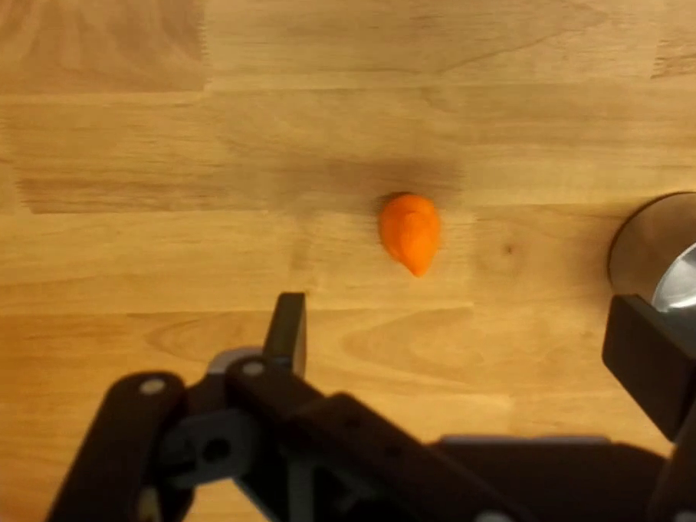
Operator: How far is the duck at pixel (410,234) from the bowl at pixel (662,231)? In cm, please.
Robot: 15.0
Operator: Am I right that the duck is wider than 7 centimeters? Reply YES or NO.
Robot: NO
